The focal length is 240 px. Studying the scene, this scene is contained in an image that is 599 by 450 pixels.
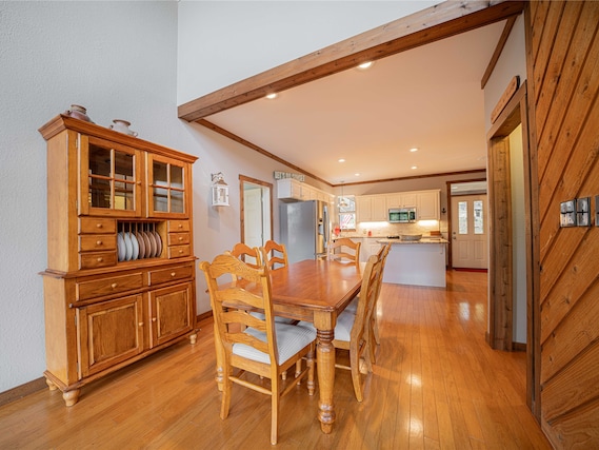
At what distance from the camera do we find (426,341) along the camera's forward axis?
2.43 metres

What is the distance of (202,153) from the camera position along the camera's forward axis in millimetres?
3097

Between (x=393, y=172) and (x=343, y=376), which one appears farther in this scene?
(x=393, y=172)

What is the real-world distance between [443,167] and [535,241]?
5.18 meters

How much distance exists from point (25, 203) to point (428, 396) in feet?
10.4

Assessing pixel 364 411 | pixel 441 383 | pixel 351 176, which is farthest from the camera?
pixel 351 176

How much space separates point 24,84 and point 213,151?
1.76 metres

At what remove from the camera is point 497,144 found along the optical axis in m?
2.21

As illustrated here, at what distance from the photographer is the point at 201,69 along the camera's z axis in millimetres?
2596

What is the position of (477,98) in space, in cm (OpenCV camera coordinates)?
(201, -143, 274)

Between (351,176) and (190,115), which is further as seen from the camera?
(351,176)

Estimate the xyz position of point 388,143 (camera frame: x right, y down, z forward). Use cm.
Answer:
(154, -141, 417)

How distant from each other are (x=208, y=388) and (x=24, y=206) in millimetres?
1889

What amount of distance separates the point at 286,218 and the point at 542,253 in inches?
152

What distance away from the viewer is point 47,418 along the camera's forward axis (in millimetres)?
1485

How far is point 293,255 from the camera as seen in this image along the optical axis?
4.87 meters

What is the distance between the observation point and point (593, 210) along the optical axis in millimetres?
1002

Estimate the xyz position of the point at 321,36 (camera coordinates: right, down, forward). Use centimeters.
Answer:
(17, -152, 193)

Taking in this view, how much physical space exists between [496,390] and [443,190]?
5.90 metres

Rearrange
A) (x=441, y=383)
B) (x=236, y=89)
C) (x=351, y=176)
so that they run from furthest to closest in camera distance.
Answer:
(x=351, y=176)
(x=236, y=89)
(x=441, y=383)

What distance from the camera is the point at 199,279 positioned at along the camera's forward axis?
3.01 meters

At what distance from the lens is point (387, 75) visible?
2.26m

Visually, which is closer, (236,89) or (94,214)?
(94,214)
